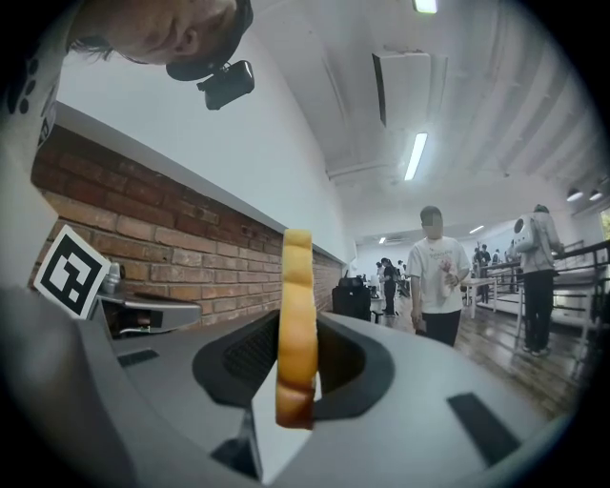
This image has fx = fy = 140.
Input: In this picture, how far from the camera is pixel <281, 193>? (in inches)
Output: Roughly 30.3 inches.
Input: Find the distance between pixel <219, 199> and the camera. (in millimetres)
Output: Roughly 488 millimetres.
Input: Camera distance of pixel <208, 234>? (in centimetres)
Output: Roughly 49.2 centimetres.
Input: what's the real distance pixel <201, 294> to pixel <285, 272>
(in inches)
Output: Roughly 19.7 inches.
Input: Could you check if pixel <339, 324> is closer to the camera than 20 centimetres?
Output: Yes.
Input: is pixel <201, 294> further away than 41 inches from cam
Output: No.
